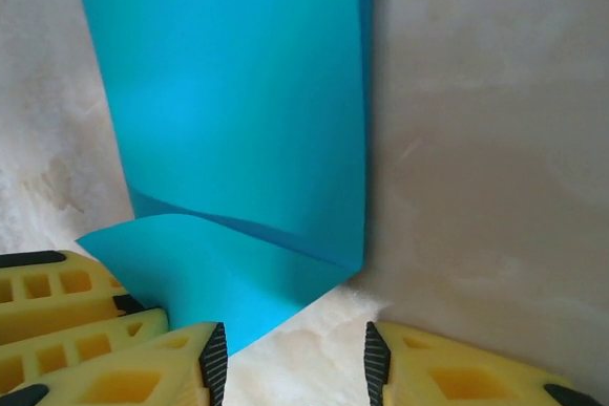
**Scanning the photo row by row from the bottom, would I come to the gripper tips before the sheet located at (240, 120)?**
yes

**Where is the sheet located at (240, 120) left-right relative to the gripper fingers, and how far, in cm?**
left: 1.3 centimeters

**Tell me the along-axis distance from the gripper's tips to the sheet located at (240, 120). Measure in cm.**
2.9 centimeters

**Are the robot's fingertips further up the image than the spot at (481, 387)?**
yes

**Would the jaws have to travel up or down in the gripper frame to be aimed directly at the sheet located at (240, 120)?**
up

